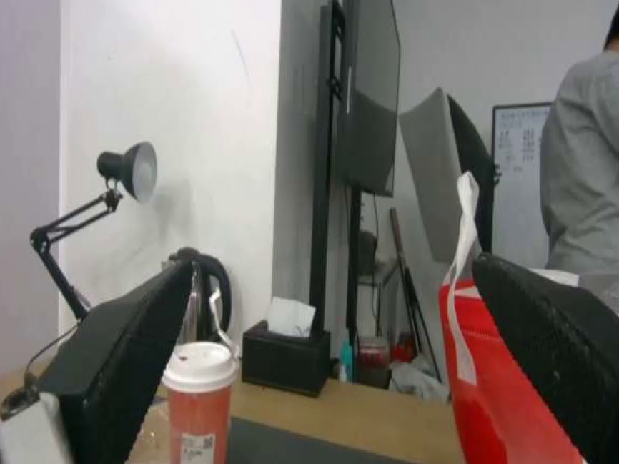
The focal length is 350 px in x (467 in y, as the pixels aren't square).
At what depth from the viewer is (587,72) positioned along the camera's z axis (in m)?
1.053

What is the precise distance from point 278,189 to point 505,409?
76.5 cm

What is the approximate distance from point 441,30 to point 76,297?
3.262m

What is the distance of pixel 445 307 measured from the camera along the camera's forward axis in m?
0.378

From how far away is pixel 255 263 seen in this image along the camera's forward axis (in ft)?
3.292

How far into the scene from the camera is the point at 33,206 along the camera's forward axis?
1.203 m

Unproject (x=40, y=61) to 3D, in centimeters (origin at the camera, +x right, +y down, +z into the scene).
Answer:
(-94.3, -44.7, 118.6)

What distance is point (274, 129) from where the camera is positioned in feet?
3.162

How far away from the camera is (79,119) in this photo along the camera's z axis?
1203mm

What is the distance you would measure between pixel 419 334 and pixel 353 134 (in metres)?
2.760

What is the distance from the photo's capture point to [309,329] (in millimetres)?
888

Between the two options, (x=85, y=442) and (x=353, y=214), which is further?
(x=353, y=214)

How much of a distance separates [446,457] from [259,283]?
1.870 feet

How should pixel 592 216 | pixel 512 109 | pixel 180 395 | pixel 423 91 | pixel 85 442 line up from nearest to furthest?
pixel 85 442 → pixel 180 395 → pixel 592 216 → pixel 512 109 → pixel 423 91

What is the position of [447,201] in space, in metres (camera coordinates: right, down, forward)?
(0.709, -0.116, 1.787)

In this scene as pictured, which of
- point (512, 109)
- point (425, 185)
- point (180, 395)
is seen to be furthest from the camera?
point (512, 109)

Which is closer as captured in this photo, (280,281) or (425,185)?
(280,281)

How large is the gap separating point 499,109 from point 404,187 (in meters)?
1.002

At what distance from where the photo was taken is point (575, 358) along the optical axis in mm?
82

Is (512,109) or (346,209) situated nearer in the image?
(346,209)

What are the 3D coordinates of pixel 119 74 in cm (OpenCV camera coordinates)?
(-63.2, -39.3, 113.6)

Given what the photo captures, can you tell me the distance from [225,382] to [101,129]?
1054mm

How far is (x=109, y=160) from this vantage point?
0.887 m
